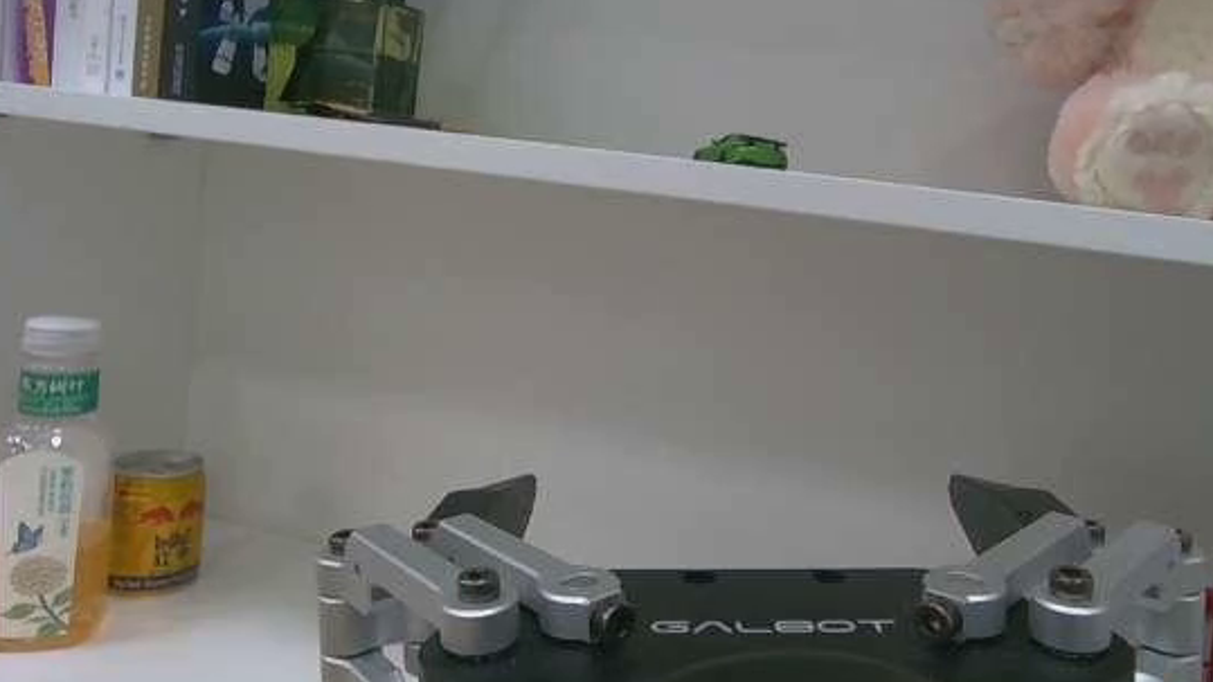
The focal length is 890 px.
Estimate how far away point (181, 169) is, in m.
0.737
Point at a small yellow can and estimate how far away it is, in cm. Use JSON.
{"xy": [158, 503], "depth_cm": 62.0}
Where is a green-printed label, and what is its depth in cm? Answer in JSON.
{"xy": [48, 395], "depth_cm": 53.9}
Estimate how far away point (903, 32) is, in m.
0.617
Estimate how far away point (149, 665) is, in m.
0.549
